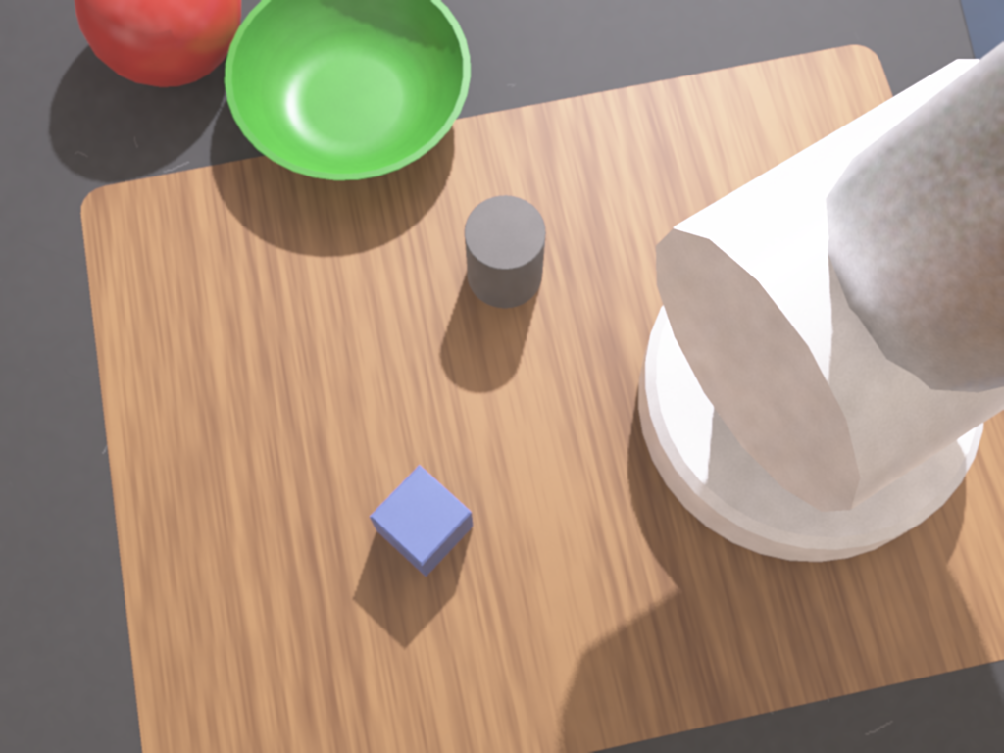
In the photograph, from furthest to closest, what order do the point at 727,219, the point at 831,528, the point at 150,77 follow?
the point at 150,77, the point at 831,528, the point at 727,219

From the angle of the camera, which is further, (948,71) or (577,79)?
(577,79)

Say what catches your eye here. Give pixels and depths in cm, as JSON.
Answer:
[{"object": "cube", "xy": [422, 520], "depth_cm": 47.4}, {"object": "bowl", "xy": [347, 82], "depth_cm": 56.5}]

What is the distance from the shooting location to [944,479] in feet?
1.550

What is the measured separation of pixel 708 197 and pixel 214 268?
0.741 ft

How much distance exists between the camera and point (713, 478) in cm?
47.3

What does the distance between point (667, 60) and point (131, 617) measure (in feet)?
1.142

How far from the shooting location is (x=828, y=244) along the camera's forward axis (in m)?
0.342

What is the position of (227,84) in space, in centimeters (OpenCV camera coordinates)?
(-12.2, -13.0, 53.7)

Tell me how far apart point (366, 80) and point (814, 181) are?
271mm

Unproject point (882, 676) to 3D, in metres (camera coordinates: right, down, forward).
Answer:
(0.153, 0.120, 0.483)

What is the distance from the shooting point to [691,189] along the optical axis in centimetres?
55.1

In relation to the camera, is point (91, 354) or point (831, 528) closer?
point (831, 528)

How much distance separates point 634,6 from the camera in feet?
1.913

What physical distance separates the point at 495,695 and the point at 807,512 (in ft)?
0.469

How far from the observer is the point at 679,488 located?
0.490 metres

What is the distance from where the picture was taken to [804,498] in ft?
1.315

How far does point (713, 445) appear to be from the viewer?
477 mm
